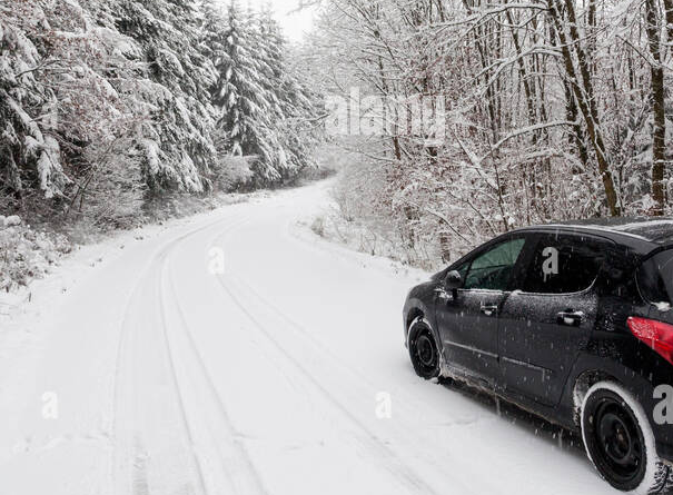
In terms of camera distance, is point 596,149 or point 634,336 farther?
point 596,149

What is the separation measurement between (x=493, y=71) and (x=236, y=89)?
3135cm

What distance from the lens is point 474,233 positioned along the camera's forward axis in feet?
42.3

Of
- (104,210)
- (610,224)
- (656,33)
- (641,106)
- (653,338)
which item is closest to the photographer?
(653,338)

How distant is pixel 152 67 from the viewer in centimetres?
2380

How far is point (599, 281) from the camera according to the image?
404 centimetres

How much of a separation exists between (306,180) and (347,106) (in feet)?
122

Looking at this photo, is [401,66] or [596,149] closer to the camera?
[596,149]

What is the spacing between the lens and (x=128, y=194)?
21340mm

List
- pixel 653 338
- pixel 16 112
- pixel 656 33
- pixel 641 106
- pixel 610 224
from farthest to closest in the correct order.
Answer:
pixel 16 112 > pixel 641 106 > pixel 656 33 > pixel 610 224 > pixel 653 338

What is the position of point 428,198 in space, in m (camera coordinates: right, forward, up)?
(2.06, 13.02, 1.13)

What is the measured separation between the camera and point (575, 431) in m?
4.25

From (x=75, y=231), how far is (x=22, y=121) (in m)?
5.56

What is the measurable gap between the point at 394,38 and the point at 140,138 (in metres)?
10.5

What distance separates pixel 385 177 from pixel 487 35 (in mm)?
6025

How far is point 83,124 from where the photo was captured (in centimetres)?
1421

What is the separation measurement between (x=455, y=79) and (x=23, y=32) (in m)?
8.55

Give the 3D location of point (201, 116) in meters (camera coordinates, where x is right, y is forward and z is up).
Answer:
(-6.56, 29.98, 6.68)

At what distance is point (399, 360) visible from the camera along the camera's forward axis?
6883mm

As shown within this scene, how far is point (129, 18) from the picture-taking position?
21.4m

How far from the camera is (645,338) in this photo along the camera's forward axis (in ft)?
11.6

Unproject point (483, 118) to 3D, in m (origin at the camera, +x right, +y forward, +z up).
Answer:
(3.28, 12.87, 2.90)

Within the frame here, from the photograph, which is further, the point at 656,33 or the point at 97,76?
the point at 97,76
